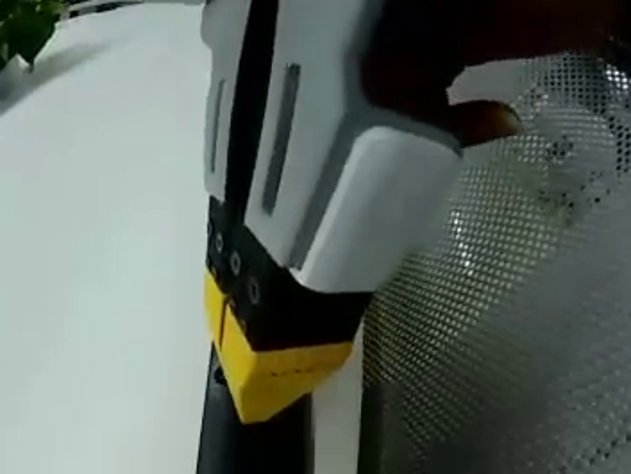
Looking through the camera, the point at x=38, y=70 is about 488 millimetres away.
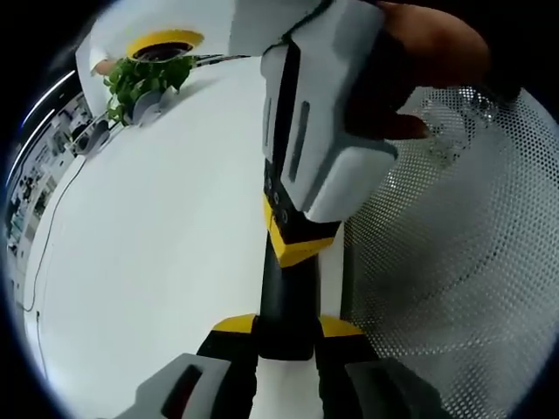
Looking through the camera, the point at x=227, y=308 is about 123 millimetres away.
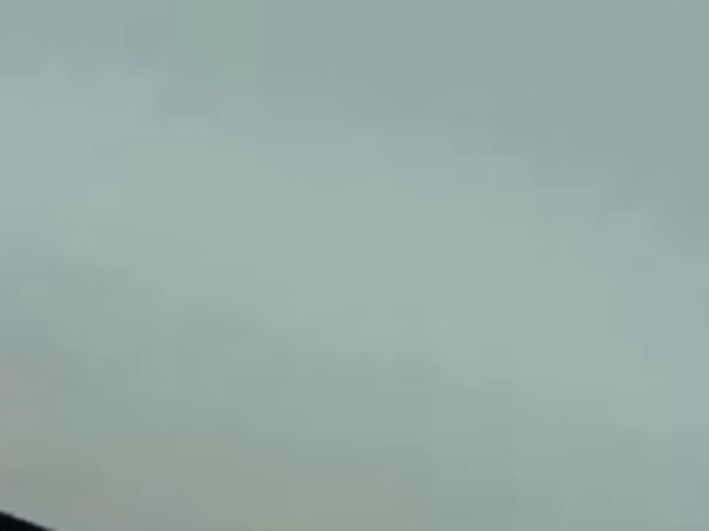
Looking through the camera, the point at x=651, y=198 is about 157 millimetres away.
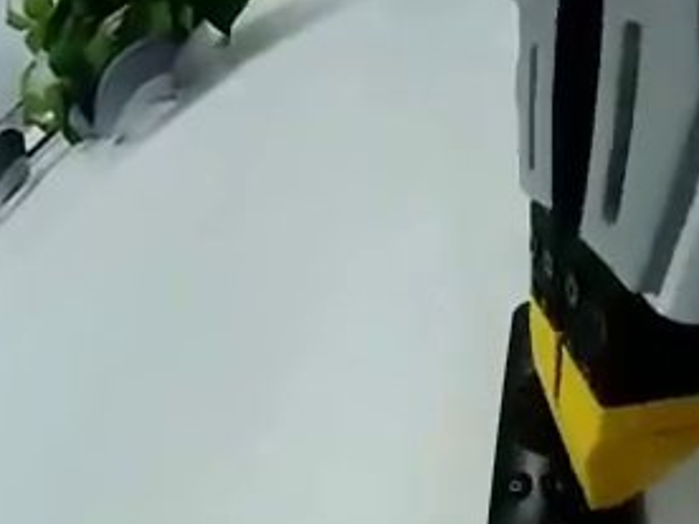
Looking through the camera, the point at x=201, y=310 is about 238 millimetres away.
